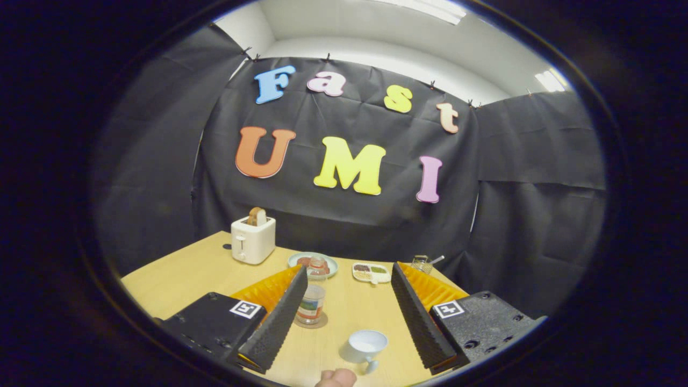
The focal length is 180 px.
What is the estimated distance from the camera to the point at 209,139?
71.0cm

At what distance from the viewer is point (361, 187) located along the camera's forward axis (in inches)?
35.07

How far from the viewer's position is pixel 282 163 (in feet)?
2.716

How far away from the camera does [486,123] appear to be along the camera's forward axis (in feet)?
3.045

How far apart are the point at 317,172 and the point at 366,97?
0.624m

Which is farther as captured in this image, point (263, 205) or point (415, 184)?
point (415, 184)

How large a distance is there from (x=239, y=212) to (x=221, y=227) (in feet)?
0.594

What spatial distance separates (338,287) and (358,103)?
1.060 metres

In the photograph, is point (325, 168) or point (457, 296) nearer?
point (457, 296)

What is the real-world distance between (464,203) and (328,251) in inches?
36.70

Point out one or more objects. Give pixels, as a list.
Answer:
- wooden table (177, 279)

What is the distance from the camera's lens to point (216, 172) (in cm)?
75.3

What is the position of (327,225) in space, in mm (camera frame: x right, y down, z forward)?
(-105, 142, 855)

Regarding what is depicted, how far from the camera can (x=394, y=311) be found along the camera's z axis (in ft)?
1.357

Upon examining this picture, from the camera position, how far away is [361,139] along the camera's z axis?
90.0cm

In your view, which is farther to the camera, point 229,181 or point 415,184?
point 415,184

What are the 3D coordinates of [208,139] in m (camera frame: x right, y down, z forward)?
(-0.807, -0.401, 0.708)

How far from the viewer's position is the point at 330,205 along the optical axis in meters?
0.863
